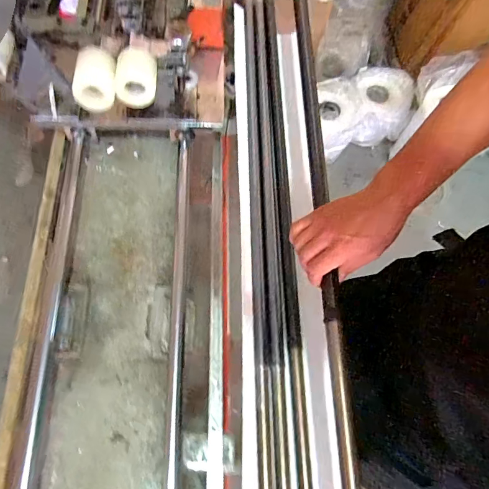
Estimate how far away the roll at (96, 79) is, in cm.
64.4
